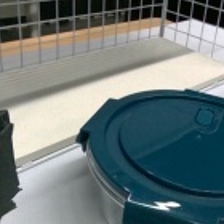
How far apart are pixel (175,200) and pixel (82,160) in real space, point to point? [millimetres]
My estimate is 146 mm.

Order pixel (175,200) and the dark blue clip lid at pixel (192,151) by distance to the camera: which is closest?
The nearer one is pixel (175,200).

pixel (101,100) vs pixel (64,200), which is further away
Pixel (101,100) is the more distant one.

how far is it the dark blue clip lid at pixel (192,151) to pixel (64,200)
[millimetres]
I get 113 mm.

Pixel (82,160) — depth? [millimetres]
The depth is 320 mm.

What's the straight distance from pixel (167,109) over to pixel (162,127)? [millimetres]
The distance is about 26 mm.

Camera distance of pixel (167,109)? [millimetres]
Close to 269 mm.

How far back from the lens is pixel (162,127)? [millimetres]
Depth: 247 mm.

